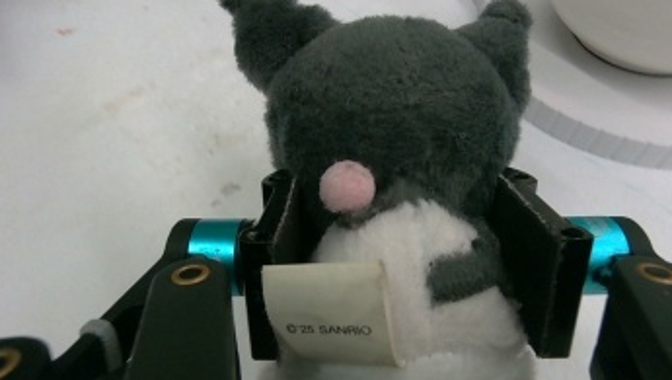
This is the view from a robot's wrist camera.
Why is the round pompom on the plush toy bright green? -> The round pompom is not green; it is pink.
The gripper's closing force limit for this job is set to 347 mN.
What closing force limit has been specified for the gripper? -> The specified closing force limit is 347 mN.
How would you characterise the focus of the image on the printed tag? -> The tag is in sufficiently clear focus for its printed text to be read.
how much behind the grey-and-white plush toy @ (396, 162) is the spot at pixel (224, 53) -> By about 190 millimetres.
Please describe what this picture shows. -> A plush toy with a fabric tag is positioned between the two black jaws of a gripper above a white surface, with part of a white object visible in the upper right corner.
